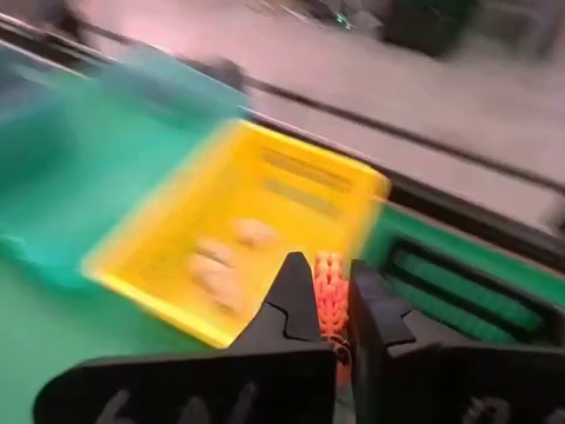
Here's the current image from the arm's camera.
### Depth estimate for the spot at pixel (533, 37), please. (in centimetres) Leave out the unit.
213.9

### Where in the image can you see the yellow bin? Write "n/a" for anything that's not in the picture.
(231, 236)

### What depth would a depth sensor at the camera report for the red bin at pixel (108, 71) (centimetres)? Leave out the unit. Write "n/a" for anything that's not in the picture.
n/a

